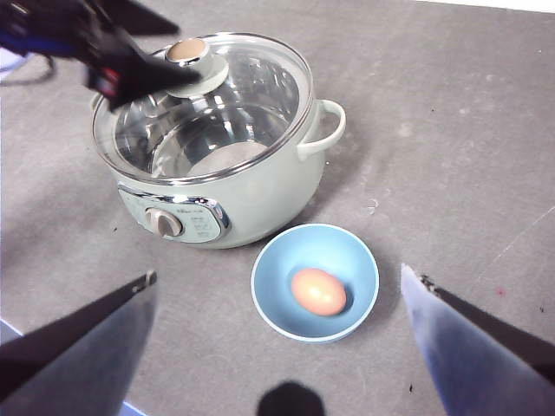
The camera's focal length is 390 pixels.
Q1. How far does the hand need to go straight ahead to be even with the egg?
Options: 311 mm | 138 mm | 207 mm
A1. 207 mm

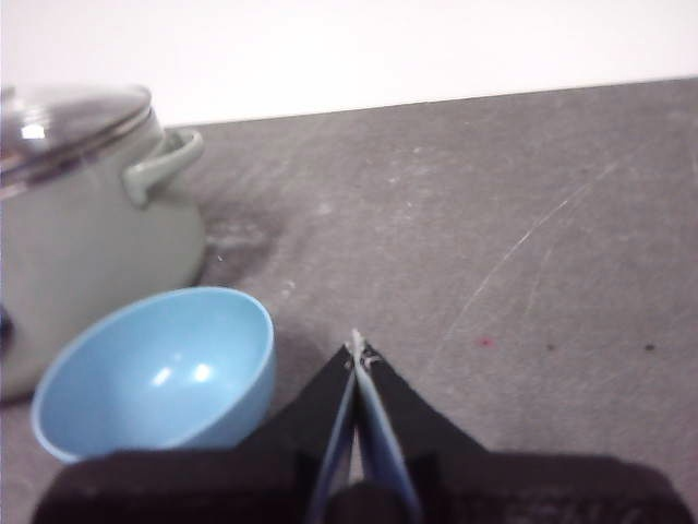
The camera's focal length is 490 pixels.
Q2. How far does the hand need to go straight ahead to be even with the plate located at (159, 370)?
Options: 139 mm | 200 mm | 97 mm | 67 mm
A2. 139 mm

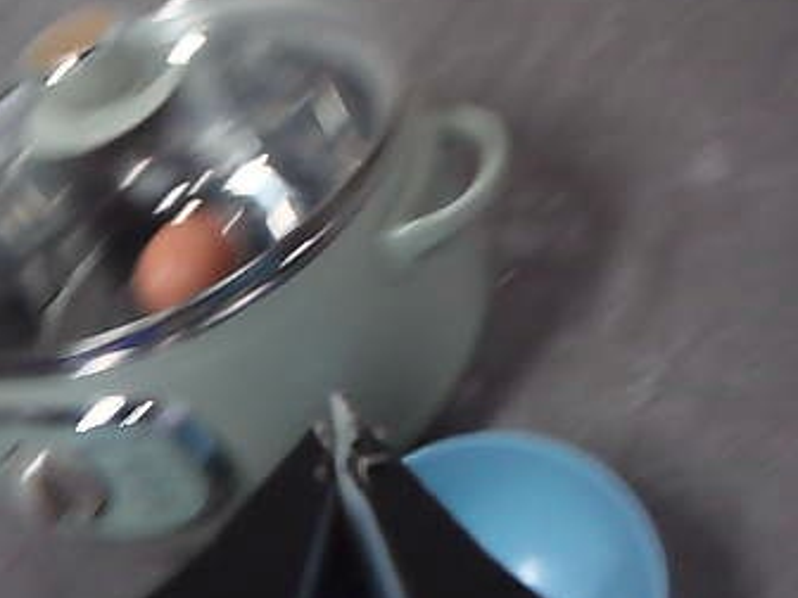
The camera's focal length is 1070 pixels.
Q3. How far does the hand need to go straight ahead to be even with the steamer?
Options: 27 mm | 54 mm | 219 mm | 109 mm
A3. 219 mm

